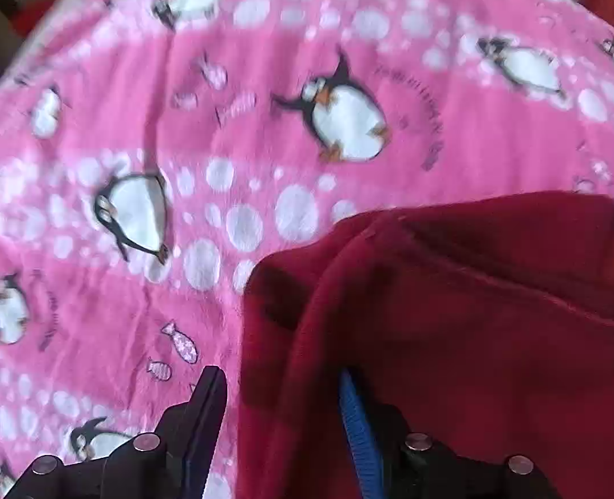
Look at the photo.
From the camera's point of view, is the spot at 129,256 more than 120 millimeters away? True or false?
true
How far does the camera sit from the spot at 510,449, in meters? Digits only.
0.11
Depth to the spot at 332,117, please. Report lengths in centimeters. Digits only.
14
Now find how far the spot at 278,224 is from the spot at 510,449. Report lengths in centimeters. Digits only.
14
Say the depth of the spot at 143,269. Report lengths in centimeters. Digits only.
16
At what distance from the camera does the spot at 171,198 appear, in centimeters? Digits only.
15
